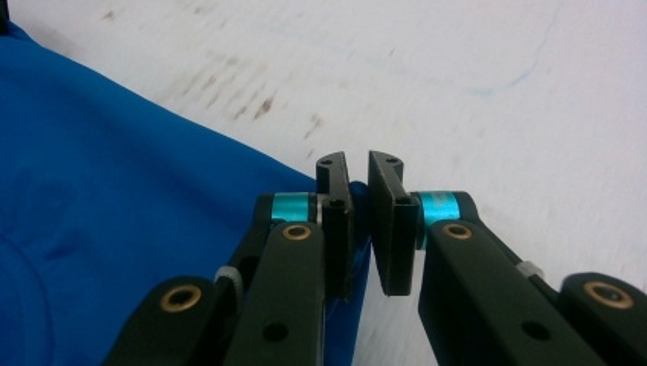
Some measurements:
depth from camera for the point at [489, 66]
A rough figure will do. roughly 7 inches
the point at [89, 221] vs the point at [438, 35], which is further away the point at [438, 35]
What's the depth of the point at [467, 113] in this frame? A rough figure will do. roughly 7 inches
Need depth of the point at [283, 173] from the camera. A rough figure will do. roughly 6 inches
